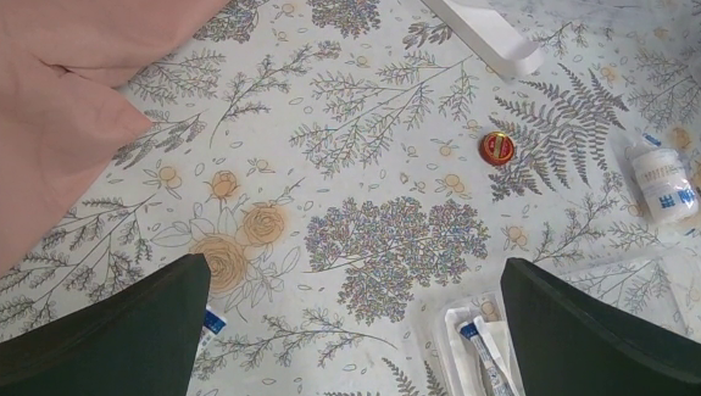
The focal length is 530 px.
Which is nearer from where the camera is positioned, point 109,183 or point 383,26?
point 109,183

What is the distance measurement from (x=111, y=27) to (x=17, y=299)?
0.577ft

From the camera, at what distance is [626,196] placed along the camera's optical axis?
1.340ft

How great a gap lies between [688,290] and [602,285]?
0.07 meters

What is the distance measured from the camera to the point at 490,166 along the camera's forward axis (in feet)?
1.31

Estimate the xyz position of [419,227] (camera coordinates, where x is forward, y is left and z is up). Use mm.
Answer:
(374, -50, -21)

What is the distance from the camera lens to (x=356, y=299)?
0.35 m

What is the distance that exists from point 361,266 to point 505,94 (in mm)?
187

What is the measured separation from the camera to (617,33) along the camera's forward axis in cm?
46.1

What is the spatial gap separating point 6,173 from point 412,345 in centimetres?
26.4

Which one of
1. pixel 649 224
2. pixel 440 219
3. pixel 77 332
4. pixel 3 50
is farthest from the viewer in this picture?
pixel 649 224

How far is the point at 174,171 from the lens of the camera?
0.36 meters

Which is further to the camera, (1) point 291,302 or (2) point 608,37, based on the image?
(2) point 608,37

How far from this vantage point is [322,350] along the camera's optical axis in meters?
0.34

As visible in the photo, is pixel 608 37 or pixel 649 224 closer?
pixel 649 224

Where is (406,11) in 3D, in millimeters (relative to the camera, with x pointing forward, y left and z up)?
(434, -47, 155)

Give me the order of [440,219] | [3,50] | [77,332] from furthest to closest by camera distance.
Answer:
[440,219], [3,50], [77,332]

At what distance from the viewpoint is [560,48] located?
1.462 ft

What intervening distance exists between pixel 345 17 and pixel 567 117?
0.650ft

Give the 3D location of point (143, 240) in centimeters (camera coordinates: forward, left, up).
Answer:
(34.3, 13.4, -2.8)

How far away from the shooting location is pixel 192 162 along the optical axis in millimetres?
365

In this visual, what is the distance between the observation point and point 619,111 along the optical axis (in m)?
0.43

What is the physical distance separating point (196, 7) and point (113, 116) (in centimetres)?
10.6
